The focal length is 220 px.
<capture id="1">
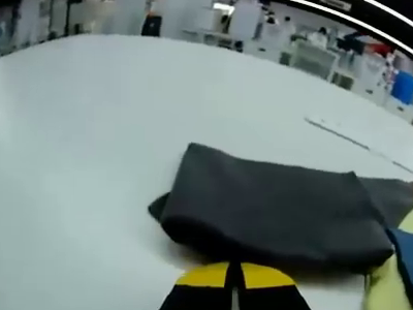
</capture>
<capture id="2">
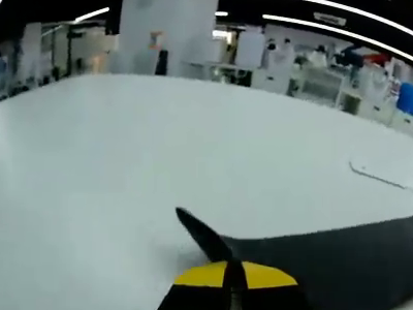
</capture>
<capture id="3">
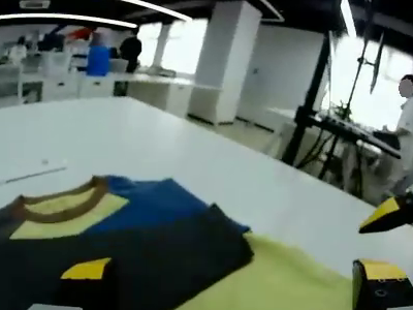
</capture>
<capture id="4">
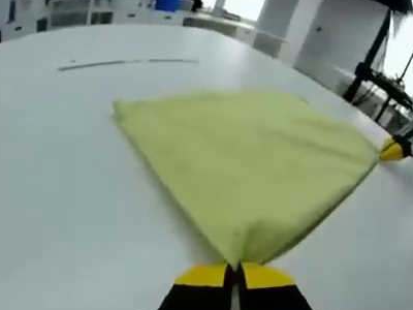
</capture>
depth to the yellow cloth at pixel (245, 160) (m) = 0.2
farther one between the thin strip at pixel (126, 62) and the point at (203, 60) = point at (203, 60)
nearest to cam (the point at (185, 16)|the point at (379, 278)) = point at (379, 278)
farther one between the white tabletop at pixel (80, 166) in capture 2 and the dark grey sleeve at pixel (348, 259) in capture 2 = white tabletop
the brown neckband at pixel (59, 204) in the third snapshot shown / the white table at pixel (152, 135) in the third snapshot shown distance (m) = 0.3
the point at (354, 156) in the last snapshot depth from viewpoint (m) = 0.3
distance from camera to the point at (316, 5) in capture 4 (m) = 3.3
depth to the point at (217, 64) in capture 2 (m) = 2.3
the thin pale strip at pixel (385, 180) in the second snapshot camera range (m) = 0.3
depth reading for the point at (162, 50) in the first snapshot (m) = 0.7
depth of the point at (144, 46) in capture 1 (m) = 0.8
